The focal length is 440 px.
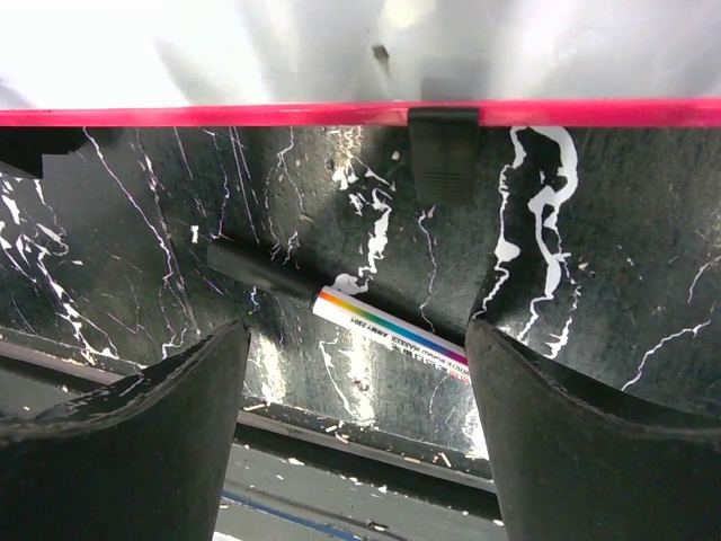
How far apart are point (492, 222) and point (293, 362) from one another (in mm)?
108

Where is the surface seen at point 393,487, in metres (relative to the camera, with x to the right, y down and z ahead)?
(0.015, 0.107, 0.222)

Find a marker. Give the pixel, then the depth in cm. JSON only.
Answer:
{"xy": [383, 325], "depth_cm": 15.6}

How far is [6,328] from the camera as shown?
264 mm

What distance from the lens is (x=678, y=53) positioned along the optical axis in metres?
0.064

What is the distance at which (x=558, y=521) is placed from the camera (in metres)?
0.084

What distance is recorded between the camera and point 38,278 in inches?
8.74

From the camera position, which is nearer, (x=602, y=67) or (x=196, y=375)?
(x=602, y=67)

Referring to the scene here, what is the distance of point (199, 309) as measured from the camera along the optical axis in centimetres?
19.3

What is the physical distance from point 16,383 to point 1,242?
0.450 ft

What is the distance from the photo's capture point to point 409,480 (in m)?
0.224

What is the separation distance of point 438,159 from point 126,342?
0.206 m

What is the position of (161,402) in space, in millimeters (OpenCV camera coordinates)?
(-39, 24, 83)

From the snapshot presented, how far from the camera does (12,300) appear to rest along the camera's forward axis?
24.3 centimetres

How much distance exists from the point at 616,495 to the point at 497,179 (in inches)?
3.19

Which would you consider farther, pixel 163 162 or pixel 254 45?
pixel 163 162

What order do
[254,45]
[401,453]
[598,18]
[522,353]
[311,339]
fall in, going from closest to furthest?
[598,18]
[254,45]
[522,353]
[311,339]
[401,453]

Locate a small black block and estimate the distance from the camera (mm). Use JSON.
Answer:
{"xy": [439, 169], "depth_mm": 90}

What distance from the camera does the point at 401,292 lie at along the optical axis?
0.152m
